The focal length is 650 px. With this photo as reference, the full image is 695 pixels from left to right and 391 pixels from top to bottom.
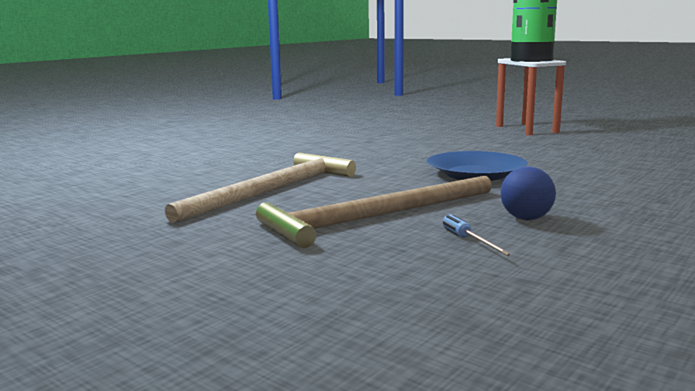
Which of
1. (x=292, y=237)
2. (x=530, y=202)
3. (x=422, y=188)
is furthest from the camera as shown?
(x=422, y=188)

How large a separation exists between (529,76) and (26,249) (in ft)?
3.247

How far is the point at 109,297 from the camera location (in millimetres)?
613

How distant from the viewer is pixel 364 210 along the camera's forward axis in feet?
2.675

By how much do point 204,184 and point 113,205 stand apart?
5.99 inches

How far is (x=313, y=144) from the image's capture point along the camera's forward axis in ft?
4.274

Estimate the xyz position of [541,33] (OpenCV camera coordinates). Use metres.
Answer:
(0.394, -0.329, 1.323)

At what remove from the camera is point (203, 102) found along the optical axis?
6.456 feet

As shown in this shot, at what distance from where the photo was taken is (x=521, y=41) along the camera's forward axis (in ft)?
4.397

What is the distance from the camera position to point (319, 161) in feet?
3.439

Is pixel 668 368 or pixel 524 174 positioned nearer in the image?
pixel 668 368

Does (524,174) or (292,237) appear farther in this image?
(524,174)

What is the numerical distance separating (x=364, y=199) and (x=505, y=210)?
188mm

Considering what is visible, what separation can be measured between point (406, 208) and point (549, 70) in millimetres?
2139

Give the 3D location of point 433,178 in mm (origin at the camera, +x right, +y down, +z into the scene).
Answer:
(135, -26, 1022)

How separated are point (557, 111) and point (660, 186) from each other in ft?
1.455

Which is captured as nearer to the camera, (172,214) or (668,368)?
(668,368)

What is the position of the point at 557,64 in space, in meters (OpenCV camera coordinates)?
(0.429, -0.267, 1.328)

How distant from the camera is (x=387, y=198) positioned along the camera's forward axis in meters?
0.837

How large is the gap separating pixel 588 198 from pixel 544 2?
56.7 cm

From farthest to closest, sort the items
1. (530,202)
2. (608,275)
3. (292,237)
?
(530,202)
(292,237)
(608,275)

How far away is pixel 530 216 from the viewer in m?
0.791

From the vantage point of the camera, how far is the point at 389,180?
40.06 inches
